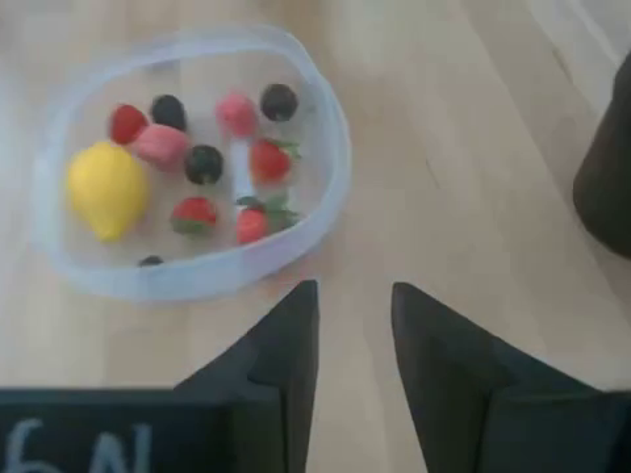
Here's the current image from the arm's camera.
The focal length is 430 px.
If the small dark berry at 278,103 and the lemon at 105,176 were accidentally swapped, on which side of the small dark berry at 278,103 would the lemon at 105,176 then be, left or right? right
Placing cropped thumbnails of the small dark berry at 278,103 and the lemon at 105,176 side by side in their original left-to-right order, which would be at the right end, the lemon at 105,176 or the small dark berry at 278,103? the small dark berry
Which would be more likely to stick out past the edges of a small coaster if placed on it, the small dark berry at 278,103 or the lemon at 105,176? the lemon
